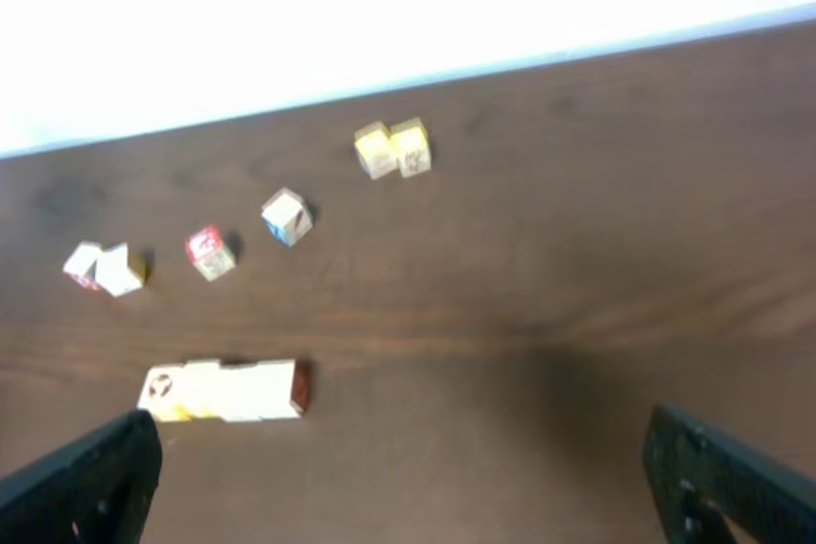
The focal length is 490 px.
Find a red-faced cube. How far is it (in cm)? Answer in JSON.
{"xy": [209, 254], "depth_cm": 43.5}
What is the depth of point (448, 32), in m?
0.507
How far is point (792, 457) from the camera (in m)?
0.278
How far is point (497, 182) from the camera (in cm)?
44.9
